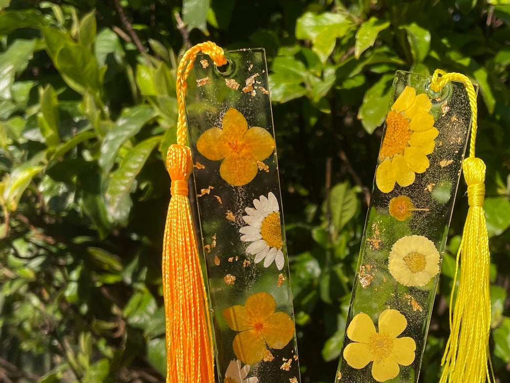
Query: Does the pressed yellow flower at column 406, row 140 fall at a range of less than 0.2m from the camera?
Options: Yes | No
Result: No
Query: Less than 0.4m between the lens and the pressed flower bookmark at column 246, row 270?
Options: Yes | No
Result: Yes
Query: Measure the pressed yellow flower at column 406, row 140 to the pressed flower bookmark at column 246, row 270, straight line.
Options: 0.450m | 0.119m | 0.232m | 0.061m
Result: 0.061m
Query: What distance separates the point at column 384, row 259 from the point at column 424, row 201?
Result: 0.021m
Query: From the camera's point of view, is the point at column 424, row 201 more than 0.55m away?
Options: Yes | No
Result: No
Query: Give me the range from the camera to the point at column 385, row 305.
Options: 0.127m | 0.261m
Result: 0.261m
